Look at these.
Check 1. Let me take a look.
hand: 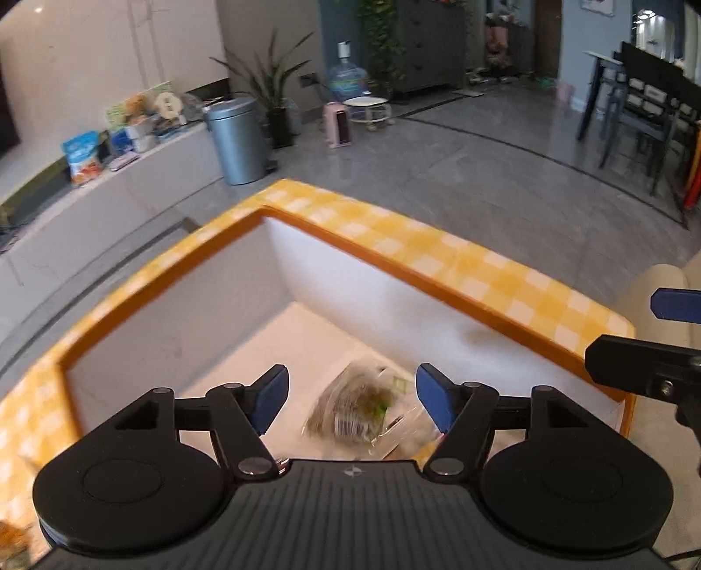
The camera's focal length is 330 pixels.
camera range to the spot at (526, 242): 39.4 in
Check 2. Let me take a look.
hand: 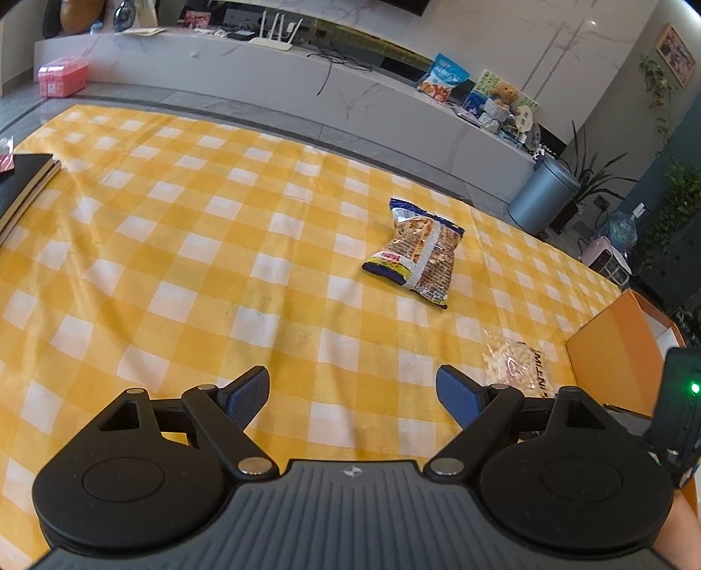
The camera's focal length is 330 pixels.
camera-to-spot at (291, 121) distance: 52.2 in
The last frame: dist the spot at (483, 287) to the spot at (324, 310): 7.6 in
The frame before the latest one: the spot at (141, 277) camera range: 8.0 in
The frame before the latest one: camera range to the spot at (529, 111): 89.8 in
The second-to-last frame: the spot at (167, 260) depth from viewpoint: 8.5 in
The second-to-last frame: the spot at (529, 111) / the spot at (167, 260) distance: 123.3 in
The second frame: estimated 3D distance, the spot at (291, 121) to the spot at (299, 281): 52.7 in
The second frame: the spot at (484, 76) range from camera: 52.7 in
